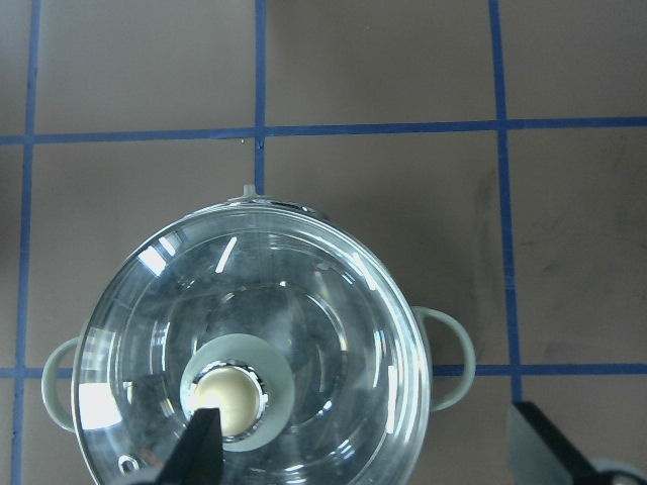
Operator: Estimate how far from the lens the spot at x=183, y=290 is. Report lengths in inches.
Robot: 15.0
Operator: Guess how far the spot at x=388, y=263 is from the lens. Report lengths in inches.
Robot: 17.8
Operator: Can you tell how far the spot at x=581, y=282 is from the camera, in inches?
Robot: 17.4
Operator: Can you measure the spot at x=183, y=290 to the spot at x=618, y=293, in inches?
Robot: 15.6
